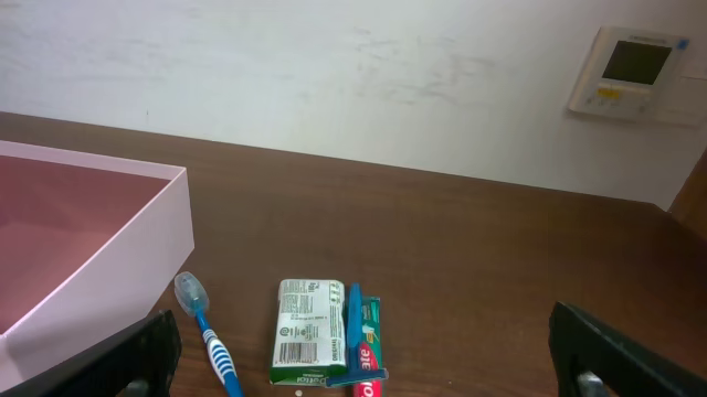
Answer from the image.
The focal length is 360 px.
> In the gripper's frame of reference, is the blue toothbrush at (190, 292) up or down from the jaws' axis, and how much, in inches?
down 4.7 inches
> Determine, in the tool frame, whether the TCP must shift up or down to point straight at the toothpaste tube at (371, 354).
down
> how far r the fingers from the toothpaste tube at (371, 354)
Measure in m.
~0.180 metres
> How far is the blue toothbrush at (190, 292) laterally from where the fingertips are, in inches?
left 5.1 inches
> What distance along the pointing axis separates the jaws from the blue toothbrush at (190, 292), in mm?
~159 millimetres
